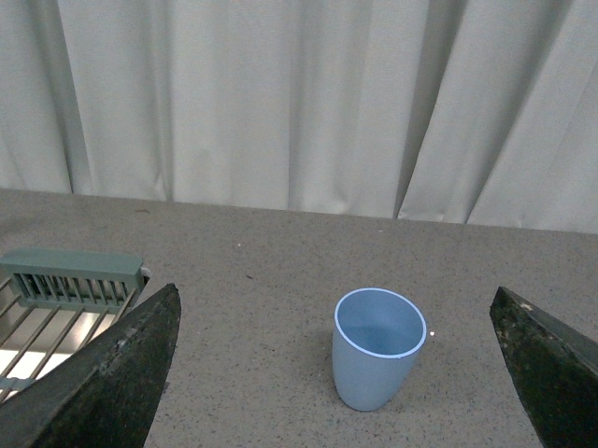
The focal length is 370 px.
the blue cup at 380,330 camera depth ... 15 in
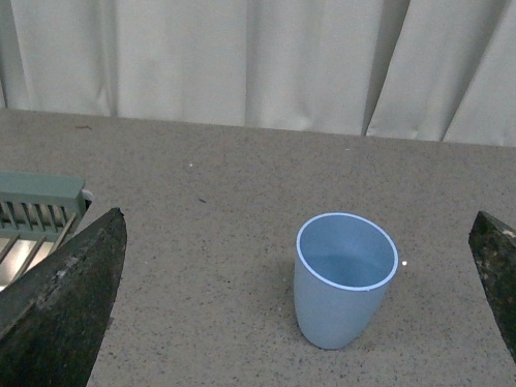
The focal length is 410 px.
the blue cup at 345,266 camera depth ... 15 in
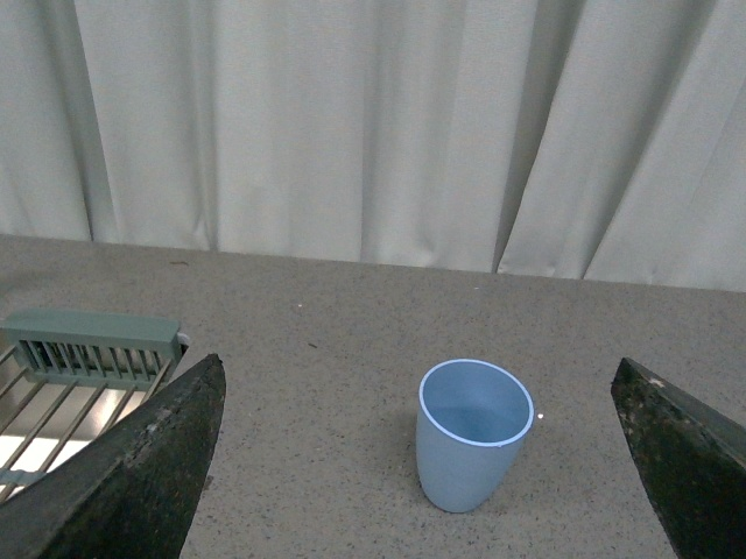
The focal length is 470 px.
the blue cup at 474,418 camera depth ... 15 in
